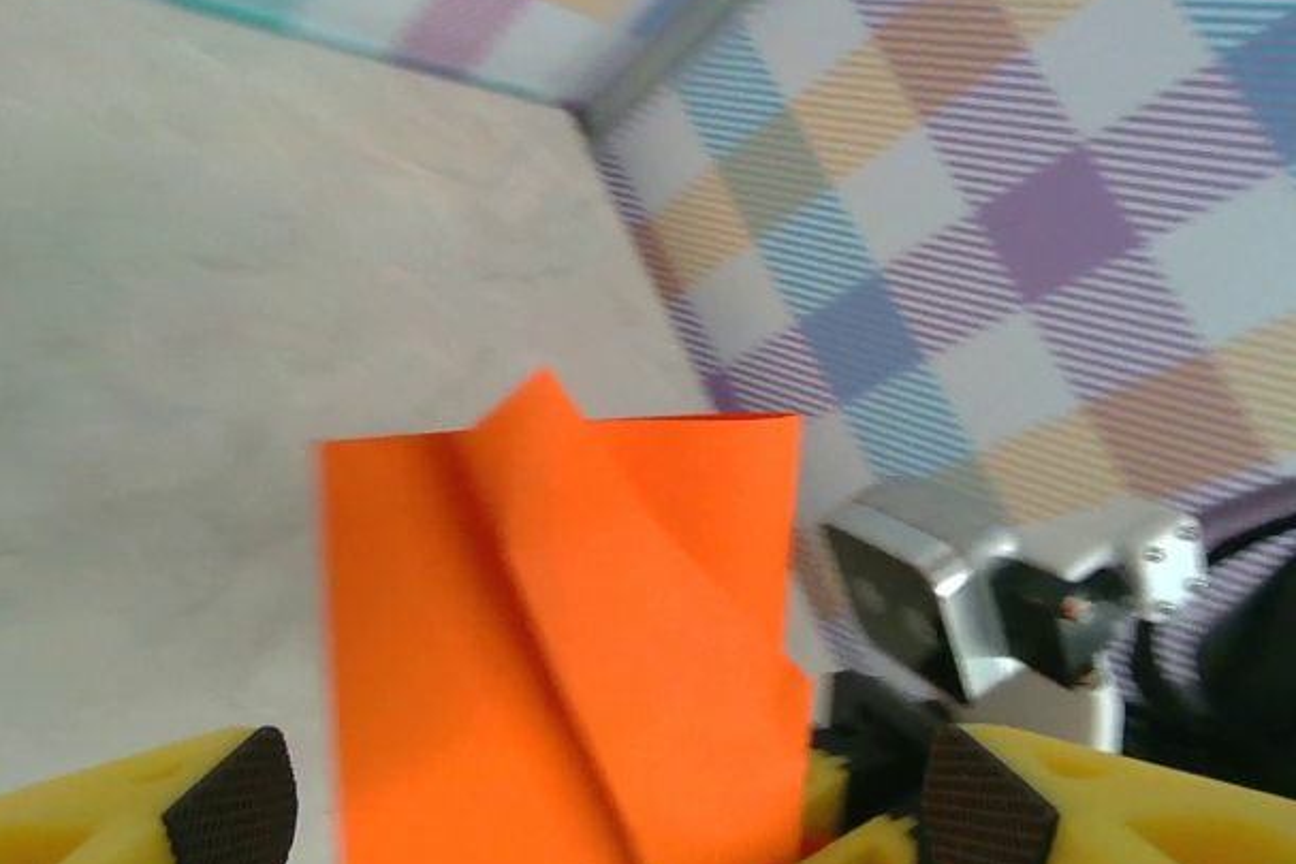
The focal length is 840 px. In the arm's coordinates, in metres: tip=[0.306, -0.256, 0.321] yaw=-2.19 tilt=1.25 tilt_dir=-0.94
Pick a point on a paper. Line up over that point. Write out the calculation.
Paper: pixel (571, 664)
Spot straight below the gripper: below the picture
Offset right in the picture ≈ 0.029 m
Offset up in the picture ≈ 0.034 m
Picture right, in the arm's axes = (cos(yaw), sin(yaw)) = (cos(-2.19), sin(-2.19)) = (-0.580, -0.814)
Picture up, in the arm's axes = (-sin(yaw), cos(yaw)) = (0.814, -0.580)
Move = offset right × picture right + offset up × picture up = 0.029 × (-0.580, -0.814) + 0.034 × (0.814, -0.580) = (0.011, -0.043) m
New position = tip + move = (0.306, -0.256) + (0.011, -0.043) = (0.317, -0.299) m
Distance to move = √(0.011² + (-0.043)²) = 0.044 m
Already lined up (within 0.02 m)? 0.044 ≥ 0.02, so no
